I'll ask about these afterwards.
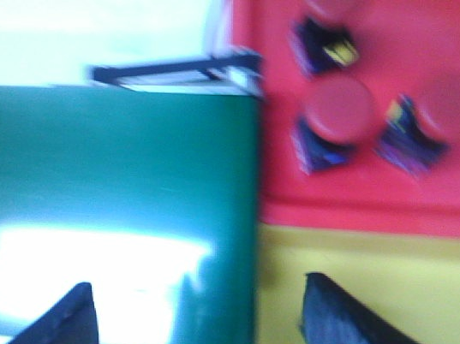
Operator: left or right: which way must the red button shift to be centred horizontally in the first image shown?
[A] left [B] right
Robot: [A] left
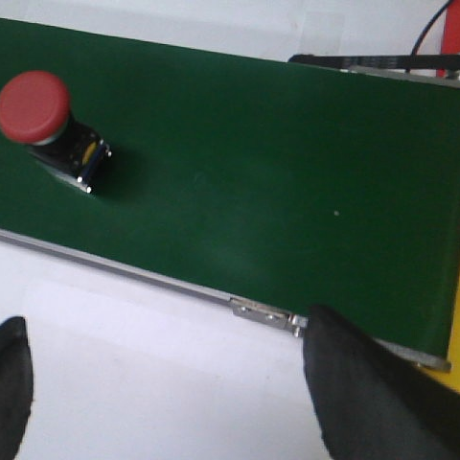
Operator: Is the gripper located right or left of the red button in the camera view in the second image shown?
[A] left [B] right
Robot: [B] right
